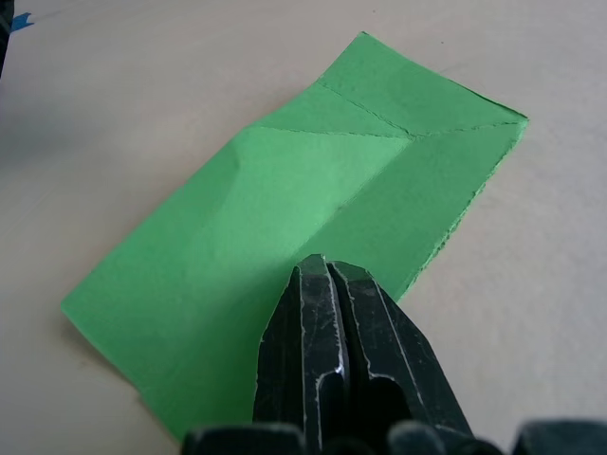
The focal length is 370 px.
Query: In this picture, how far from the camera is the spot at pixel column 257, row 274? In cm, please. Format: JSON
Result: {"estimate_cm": 10.6}
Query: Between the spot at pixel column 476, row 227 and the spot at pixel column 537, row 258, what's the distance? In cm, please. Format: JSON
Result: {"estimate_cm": 1.8}
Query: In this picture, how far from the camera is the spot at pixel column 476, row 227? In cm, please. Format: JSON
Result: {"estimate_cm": 11.3}
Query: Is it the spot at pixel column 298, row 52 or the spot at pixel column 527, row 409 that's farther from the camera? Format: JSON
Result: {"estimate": "spot at pixel column 298, row 52"}
